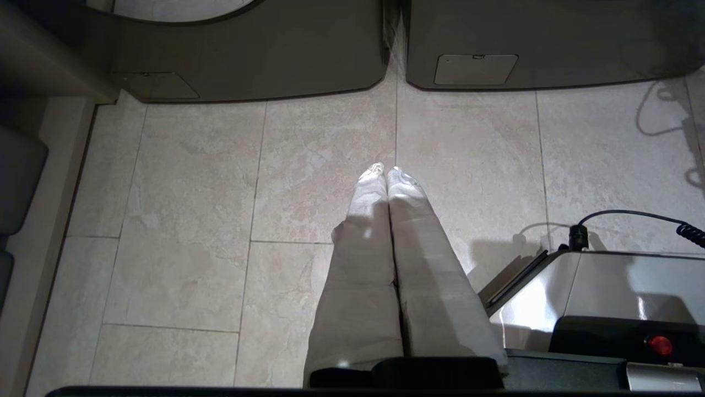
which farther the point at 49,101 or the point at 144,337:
The point at 49,101
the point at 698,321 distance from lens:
486 millimeters
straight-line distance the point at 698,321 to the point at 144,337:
1055 millimeters
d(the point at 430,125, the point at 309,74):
312 millimeters
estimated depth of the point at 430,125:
871 millimeters
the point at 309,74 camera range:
818 millimeters
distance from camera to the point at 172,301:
865 millimeters
